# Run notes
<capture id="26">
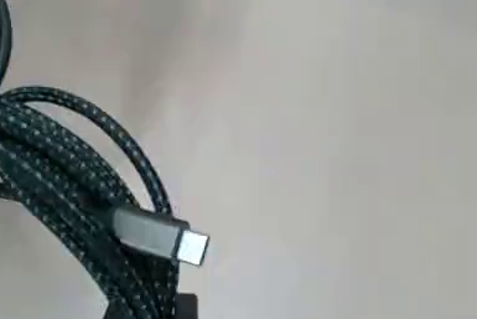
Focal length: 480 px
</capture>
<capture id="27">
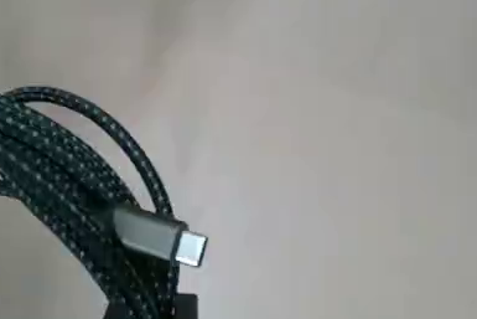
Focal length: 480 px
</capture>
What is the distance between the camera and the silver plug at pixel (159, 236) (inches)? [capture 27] 4.8 in
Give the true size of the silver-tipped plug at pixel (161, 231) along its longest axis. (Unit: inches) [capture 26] 1.0 in
